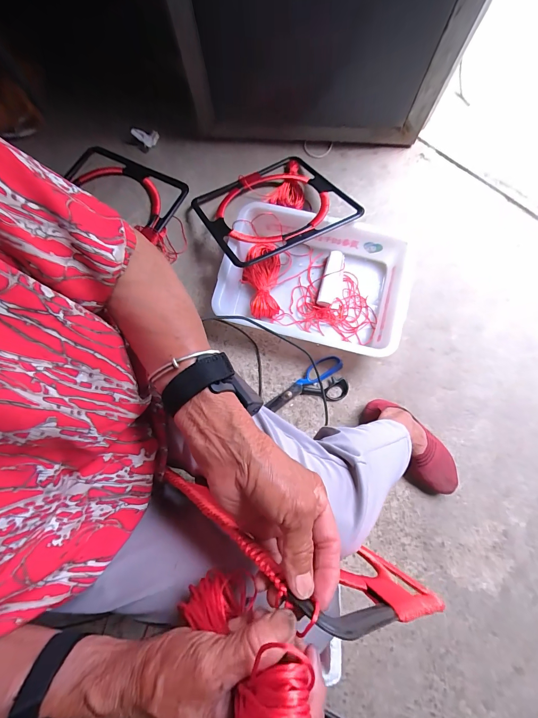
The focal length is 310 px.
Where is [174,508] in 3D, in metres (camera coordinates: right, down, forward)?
(-0.111, 0.175, 0.359)

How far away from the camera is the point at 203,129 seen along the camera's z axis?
93.7cm

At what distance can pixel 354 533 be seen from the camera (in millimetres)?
300

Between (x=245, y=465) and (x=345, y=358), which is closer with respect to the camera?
(x=245, y=465)

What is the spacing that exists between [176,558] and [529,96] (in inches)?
55.28

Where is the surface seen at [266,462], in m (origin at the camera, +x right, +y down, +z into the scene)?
(-0.002, 0.075, 0.220)

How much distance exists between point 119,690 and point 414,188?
41.25 inches

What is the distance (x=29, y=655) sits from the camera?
0.755 ft

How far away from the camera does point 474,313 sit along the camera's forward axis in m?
0.75

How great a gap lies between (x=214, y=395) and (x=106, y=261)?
0.13 m

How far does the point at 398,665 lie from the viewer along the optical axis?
2.037ft

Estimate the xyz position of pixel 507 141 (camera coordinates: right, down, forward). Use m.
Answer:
(0.777, -0.708, 0.996)

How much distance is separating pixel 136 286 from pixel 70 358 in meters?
0.08

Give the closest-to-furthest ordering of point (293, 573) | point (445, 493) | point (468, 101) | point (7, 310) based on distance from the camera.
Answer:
1. point (7, 310)
2. point (293, 573)
3. point (445, 493)
4. point (468, 101)

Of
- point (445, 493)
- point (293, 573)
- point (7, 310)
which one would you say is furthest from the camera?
point (445, 493)

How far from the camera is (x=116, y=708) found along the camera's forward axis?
19.4 centimetres

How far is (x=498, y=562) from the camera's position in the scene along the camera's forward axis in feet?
2.16

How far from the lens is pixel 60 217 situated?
204 millimetres

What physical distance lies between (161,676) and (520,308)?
926 millimetres

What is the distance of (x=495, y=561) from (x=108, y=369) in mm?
854

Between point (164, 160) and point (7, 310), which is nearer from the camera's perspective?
point (7, 310)

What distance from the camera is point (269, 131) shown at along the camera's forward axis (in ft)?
2.81
